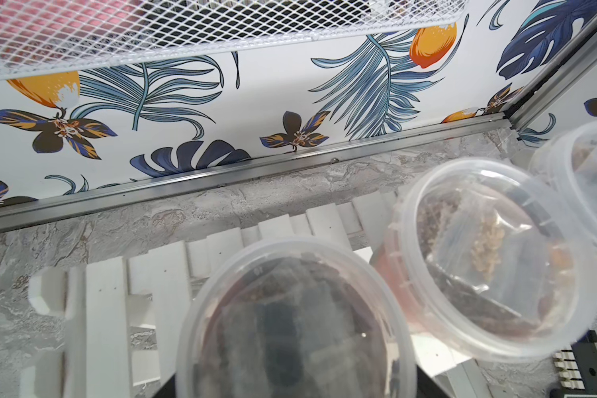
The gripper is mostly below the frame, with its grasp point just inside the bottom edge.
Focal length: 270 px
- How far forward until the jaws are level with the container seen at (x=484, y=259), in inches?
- 0.7 inches
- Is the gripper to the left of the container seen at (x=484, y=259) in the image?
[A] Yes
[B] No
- A
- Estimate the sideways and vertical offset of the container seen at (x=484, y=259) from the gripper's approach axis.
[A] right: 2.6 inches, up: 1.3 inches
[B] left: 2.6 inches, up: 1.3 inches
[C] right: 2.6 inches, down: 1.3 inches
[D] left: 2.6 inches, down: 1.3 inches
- A
